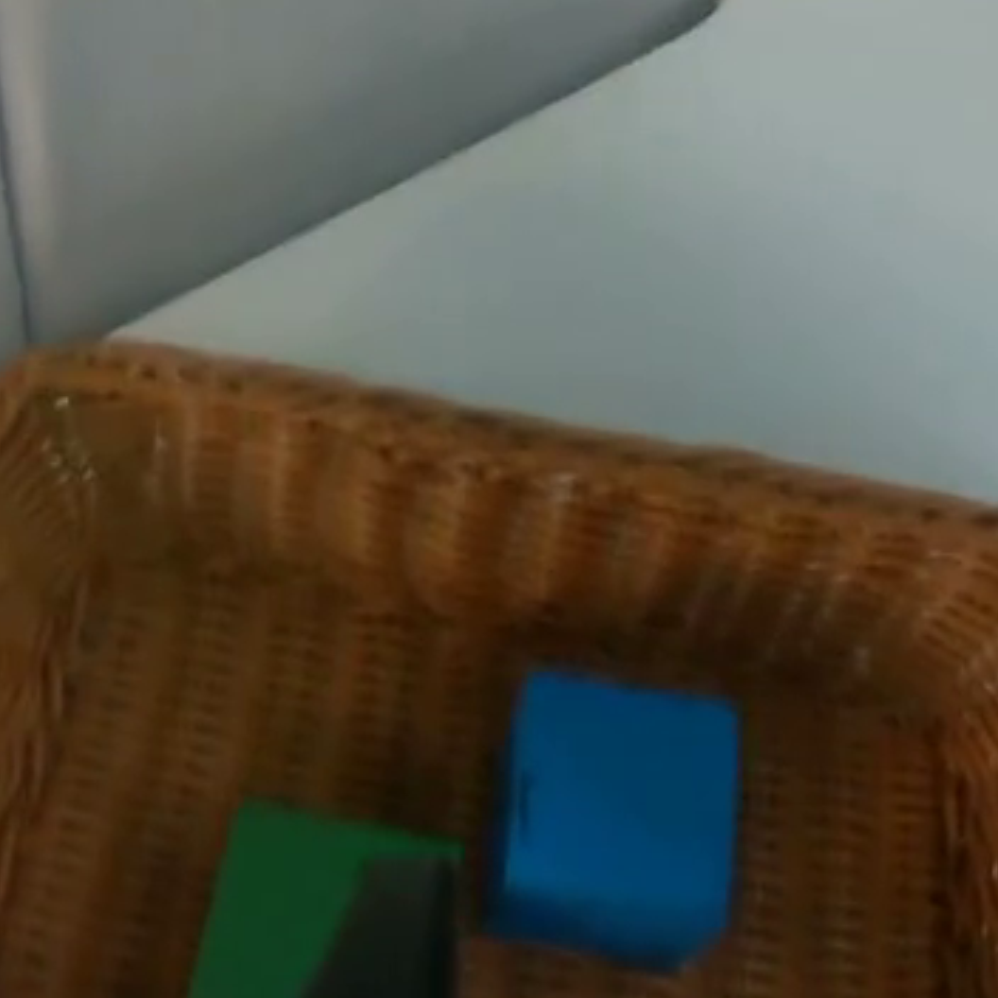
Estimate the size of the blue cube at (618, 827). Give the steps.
Real span ≈ 6.2 cm
Edges: (598, 950), (641, 690)
Span in pixels = √((641 − 598)² + (950 − 690)²) = 264 px
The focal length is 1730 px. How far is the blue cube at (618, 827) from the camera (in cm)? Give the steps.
Distance from the camera = focal length × real span ÷ span in pixels = 1730 × 6.2 ÷ 264 = 40.6 cm
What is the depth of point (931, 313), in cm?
54.1
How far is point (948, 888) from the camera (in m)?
0.437
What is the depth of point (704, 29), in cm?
58.7
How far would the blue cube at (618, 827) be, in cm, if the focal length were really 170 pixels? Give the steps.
Distance from the camera = focal length × real span ÷ span in pixels = 170 × 6.2 ÷ 264 = 4.0 cm
